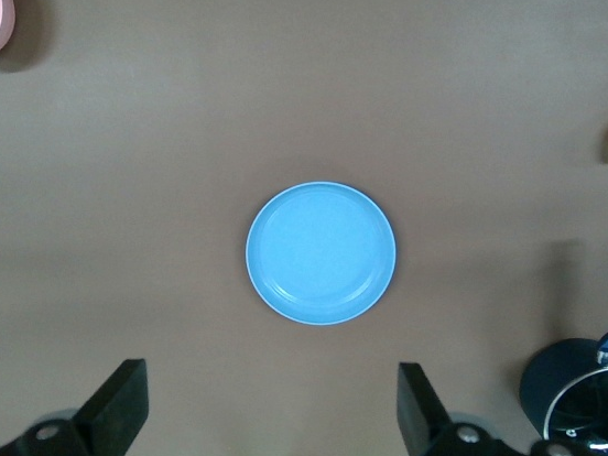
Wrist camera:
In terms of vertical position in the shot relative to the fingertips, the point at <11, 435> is further down.
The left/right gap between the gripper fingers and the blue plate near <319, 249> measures 3.5 centimetres right.
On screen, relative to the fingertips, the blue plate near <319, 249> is higher.
